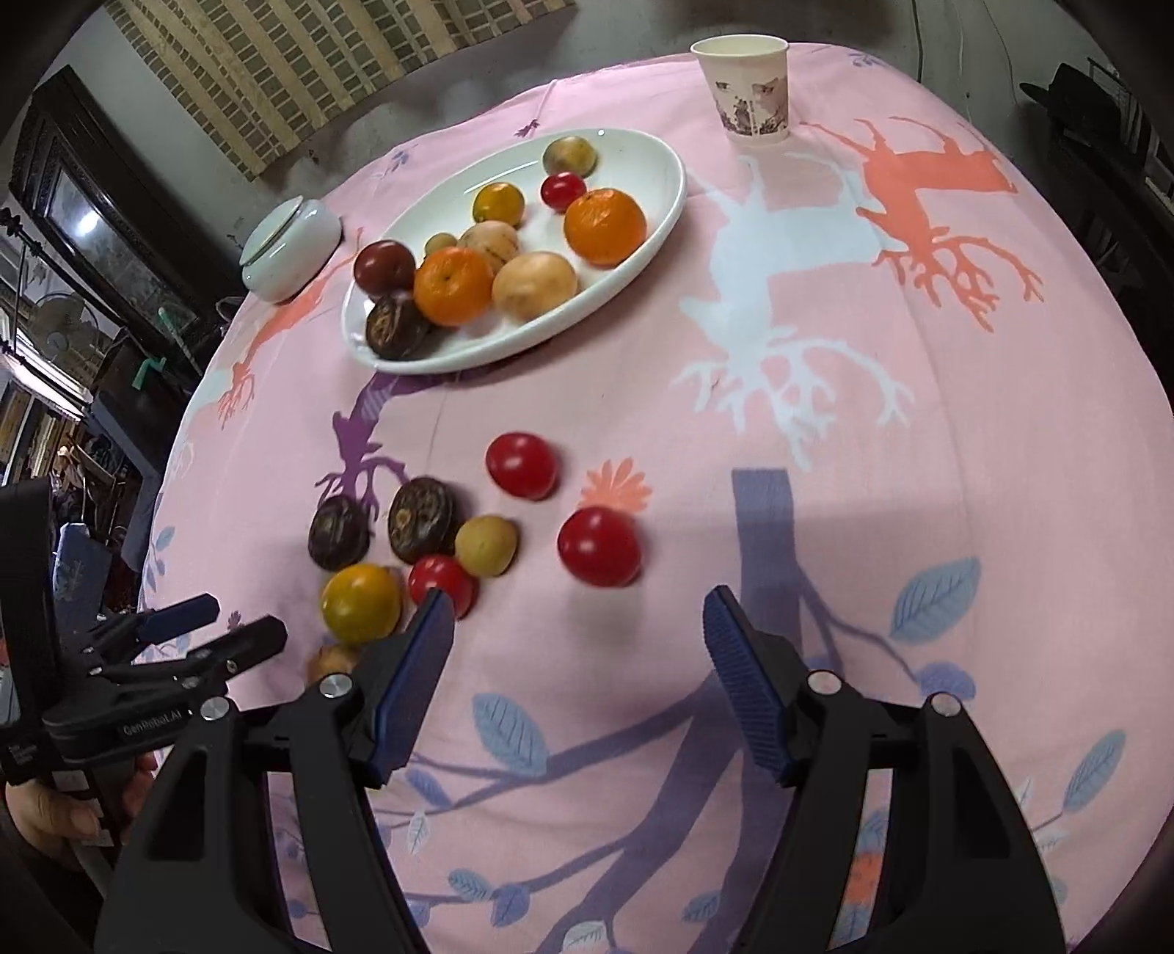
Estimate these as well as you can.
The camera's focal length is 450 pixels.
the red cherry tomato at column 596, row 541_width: 3.0 centimetres
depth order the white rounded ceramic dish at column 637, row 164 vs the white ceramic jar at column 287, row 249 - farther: the white ceramic jar
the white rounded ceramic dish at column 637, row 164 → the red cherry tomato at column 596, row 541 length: 27.3 centimetres
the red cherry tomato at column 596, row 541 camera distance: 16.2 centimetres
